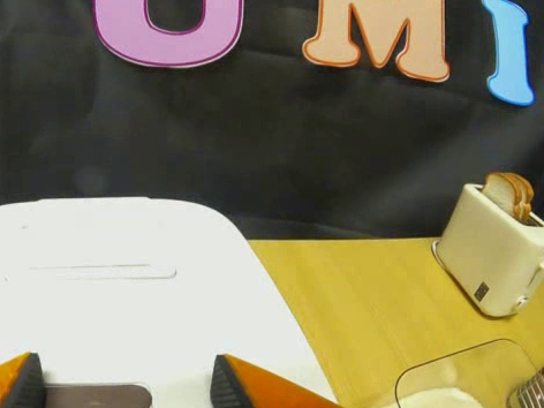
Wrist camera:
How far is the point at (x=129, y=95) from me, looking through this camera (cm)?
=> It's 54.3 cm away.
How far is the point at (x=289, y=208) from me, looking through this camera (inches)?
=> 28.6 in or so.
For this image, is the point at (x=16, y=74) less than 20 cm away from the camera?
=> Nope
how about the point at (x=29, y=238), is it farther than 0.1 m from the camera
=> Yep
